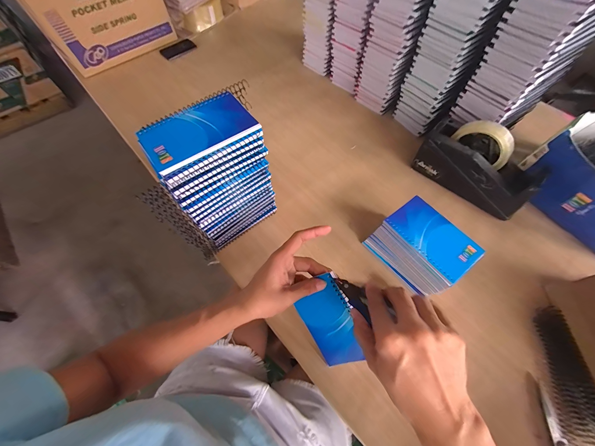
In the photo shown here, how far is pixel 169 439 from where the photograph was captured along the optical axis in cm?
22.5

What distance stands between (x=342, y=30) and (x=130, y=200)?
176.6cm

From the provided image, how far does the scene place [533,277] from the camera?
446 mm

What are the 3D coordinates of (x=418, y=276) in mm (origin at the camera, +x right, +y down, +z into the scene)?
(199, 87, 416)

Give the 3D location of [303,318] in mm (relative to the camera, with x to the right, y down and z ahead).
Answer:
(9, 140, 373)

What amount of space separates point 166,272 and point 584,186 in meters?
1.721

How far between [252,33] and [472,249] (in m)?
1.025

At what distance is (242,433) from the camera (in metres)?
0.404

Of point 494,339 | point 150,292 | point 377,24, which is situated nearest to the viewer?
point 494,339

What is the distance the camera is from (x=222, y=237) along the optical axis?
450 millimetres

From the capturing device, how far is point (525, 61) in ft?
1.318

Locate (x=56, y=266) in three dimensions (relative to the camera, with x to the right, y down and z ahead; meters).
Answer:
(-1.620, 0.293, 1.707)

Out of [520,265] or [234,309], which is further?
[520,265]

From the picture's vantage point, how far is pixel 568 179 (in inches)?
16.84

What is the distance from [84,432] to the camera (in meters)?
0.209

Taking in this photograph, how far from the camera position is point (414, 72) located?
54.4cm

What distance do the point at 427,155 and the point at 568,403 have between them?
0.437 m

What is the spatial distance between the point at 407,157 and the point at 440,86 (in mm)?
149

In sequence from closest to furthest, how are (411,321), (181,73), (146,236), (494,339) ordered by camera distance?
(411,321) → (494,339) → (181,73) → (146,236)

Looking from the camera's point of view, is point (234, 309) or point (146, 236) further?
point (146, 236)

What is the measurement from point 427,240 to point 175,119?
40.9 cm

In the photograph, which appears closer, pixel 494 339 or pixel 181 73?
pixel 494 339

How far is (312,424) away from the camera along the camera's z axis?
18.31 inches
